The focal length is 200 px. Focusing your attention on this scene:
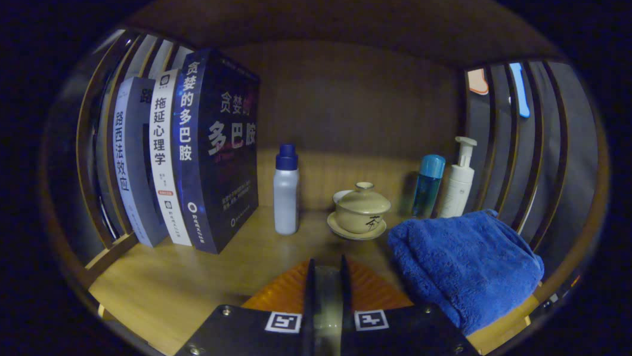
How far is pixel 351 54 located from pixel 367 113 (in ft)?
0.44

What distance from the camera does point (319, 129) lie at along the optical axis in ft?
1.03

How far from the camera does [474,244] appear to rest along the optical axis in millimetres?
148

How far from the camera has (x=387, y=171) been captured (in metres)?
0.33

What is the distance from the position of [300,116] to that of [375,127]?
0.420ft

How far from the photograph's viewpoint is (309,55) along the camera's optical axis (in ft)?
0.90

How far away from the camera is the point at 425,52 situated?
0.24 metres

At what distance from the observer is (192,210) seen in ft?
0.60

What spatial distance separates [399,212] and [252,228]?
26.6 centimetres

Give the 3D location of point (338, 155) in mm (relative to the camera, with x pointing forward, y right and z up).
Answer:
(327, 38, 44)

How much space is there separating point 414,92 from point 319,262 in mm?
350

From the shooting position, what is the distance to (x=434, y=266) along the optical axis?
0.13 metres

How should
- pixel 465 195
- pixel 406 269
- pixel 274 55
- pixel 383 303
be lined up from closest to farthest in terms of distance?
pixel 383 303
pixel 406 269
pixel 465 195
pixel 274 55

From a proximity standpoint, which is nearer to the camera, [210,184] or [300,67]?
[210,184]

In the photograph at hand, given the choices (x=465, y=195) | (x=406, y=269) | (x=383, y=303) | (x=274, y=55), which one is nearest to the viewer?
(x=383, y=303)

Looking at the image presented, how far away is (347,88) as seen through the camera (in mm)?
293

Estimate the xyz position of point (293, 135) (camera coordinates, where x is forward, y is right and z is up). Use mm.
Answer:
(318, -39, 80)

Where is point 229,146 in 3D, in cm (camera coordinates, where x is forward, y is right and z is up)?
(22.5, -10.9, 4.6)

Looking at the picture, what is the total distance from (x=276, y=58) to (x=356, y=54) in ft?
0.45

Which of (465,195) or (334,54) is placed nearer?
(465,195)

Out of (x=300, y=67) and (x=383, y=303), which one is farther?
(x=300, y=67)

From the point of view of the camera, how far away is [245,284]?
160mm

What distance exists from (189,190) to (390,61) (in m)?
0.38
